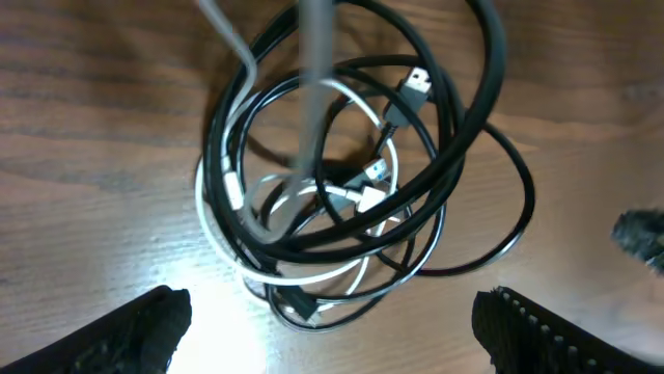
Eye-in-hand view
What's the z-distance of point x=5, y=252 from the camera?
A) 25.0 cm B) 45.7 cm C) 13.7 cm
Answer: C
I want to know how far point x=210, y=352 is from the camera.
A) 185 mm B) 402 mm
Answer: A
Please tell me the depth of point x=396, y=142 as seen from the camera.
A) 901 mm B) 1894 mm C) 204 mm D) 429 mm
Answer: C
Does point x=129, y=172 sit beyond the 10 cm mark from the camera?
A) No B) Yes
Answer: B
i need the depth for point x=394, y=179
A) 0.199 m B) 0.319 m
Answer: A
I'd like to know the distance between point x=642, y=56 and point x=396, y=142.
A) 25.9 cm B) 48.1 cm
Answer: A
